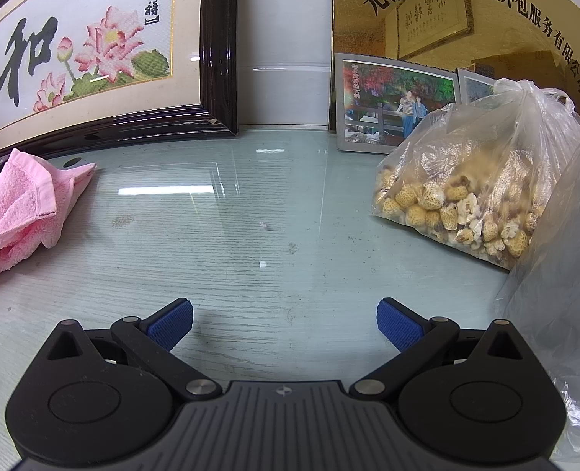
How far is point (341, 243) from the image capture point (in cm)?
20.5

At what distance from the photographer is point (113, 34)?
28.9 centimetres

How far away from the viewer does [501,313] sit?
142 mm

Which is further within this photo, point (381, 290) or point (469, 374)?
point (381, 290)

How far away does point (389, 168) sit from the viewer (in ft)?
0.744

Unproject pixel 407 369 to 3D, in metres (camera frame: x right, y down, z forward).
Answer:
(0.029, 0.033, 0.061)

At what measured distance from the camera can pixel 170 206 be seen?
24.3 centimetres

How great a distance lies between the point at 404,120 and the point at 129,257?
0.341 meters

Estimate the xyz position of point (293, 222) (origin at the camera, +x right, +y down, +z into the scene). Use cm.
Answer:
(0.3, -1.1, 22.5)

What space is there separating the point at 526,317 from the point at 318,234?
157mm

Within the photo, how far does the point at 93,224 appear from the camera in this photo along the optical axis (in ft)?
0.730

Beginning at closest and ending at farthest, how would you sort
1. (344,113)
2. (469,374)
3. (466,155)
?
(469,374)
(466,155)
(344,113)

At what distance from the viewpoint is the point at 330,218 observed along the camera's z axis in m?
0.229

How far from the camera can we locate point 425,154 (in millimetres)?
186

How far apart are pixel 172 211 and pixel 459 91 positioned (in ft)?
1.316

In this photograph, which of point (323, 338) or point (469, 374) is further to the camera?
point (323, 338)

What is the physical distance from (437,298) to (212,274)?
0.147 meters

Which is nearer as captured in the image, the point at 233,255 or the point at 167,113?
the point at 233,255

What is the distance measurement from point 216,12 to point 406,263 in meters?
0.374

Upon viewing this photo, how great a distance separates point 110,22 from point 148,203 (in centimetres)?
32.9

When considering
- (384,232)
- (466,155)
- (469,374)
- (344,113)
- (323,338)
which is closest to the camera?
(469,374)

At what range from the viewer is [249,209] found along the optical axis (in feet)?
0.779

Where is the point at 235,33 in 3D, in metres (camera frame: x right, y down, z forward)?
(-0.070, -0.265, 0.302)
